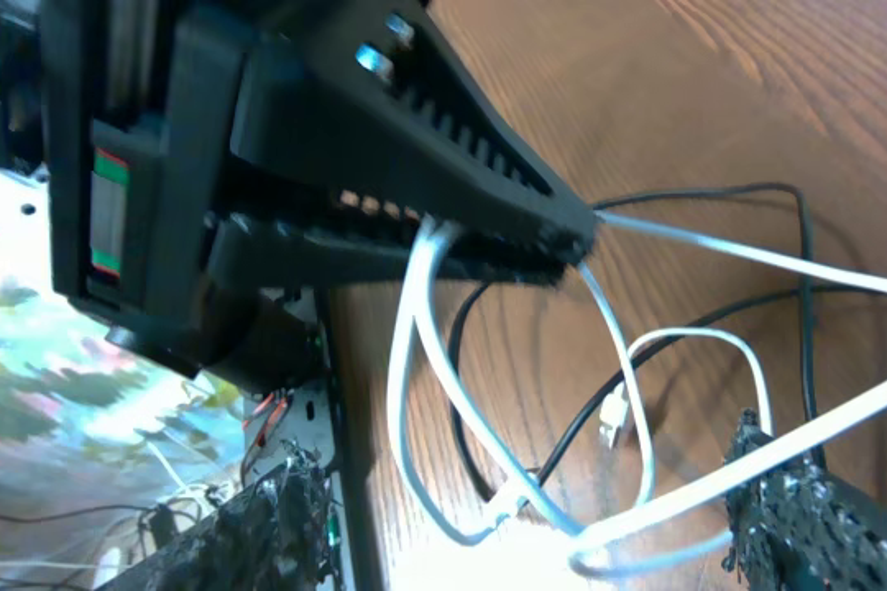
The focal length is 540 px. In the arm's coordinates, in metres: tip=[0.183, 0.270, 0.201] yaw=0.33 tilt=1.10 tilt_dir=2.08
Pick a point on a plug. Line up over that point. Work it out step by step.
Plug: pixel (615, 412)
Where the gripper would land: below the picture
Gap right in the picture ≈ -0.006 m
Gap up in the picture ≈ 0.102 m
Picture right, in the arm's axes = (cos(yaw), sin(yaw)) = (cos(0.33), sin(0.33)) = (0.946, 0.324)
Picture up, in the arm's axes = (-sin(yaw), cos(yaw)) = (-0.324, 0.946)
Move = gap right × picture right + gap up × picture up = -0.006 × (0.946, 0.324) + 0.102 × (-0.324, 0.946) = (-0.039, 0.095) m
Goal = tip + move = (0.183, 0.270) + (-0.039, 0.095) = (0.144, 0.365) m
Distance to move = √((-0.039)² + 0.095²) = 0.103 m
Lined up before the move (within 0.02 m)? 0.103 ≥ 0.02, so no
